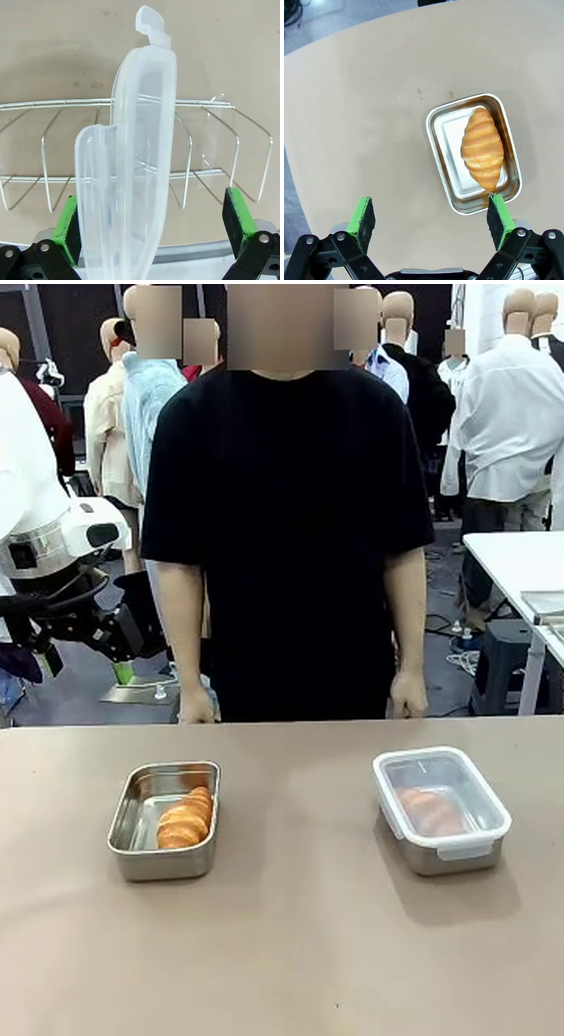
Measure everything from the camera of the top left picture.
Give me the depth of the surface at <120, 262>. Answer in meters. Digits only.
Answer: 0.127
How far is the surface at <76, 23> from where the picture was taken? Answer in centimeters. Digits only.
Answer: 23.1
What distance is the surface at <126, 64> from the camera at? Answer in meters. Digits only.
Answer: 0.106
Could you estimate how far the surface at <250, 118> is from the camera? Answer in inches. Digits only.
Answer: 11.1
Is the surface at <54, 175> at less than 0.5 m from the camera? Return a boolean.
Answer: true
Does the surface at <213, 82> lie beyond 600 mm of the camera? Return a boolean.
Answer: false
